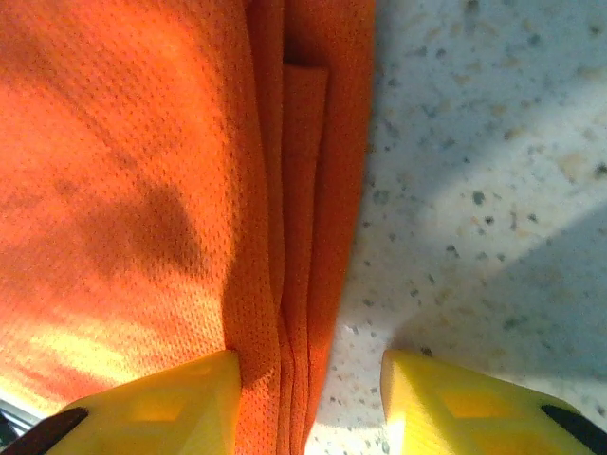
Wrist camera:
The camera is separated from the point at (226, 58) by 6.3 cm.
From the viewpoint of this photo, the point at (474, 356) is 8.2 cm away.
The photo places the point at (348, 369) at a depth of 10.2 cm.
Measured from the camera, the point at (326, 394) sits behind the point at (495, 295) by 3.8 cm.
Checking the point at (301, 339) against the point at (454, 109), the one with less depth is the point at (454, 109).
